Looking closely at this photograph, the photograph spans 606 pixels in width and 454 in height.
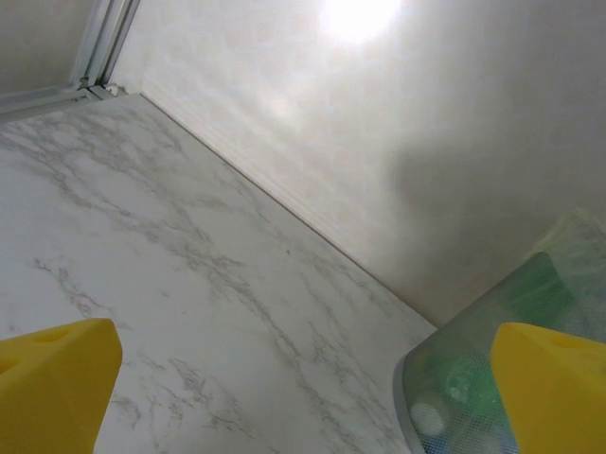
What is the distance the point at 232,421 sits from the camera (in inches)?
12.40

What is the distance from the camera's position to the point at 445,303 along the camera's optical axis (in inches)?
24.77

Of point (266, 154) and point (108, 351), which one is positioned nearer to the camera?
point (108, 351)

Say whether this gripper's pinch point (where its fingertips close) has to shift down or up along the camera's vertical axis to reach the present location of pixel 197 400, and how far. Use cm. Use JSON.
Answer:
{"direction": "down", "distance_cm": 11.8}

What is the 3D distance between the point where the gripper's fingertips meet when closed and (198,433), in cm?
25.3

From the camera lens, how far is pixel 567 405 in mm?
70

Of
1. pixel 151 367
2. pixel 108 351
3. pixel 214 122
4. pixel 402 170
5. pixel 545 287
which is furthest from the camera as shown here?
pixel 214 122

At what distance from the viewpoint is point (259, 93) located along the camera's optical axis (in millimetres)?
536

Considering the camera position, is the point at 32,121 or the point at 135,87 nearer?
the point at 32,121

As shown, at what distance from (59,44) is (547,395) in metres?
0.63

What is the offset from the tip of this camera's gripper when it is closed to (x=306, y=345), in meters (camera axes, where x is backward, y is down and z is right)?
(-0.333, 0.110, 0.004)

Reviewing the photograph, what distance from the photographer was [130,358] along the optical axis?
0.981ft

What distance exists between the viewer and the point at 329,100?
51.7cm

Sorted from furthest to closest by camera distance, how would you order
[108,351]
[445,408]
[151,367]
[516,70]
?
1. [516,70]
2. [445,408]
3. [151,367]
4. [108,351]

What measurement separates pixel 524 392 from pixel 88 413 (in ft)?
0.33

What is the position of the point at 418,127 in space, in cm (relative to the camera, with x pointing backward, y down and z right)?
(-50.4, -13.4, 16.0)

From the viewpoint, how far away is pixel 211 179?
53.6 centimetres

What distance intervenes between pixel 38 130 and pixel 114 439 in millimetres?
332

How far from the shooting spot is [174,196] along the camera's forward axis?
1.522ft

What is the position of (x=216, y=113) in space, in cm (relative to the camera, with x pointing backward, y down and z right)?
(-56.6, -17.2, -13.1)

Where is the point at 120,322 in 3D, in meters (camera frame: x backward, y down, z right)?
(-0.314, 0.083, -0.154)

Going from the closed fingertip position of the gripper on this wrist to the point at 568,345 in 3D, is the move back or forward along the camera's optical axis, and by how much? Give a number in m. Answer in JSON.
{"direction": "back", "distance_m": 0.017}

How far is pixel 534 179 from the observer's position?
49.9 centimetres

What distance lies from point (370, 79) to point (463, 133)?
14.4 centimetres

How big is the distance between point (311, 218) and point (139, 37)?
1.228ft

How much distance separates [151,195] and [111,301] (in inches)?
6.18

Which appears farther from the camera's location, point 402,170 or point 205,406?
point 402,170
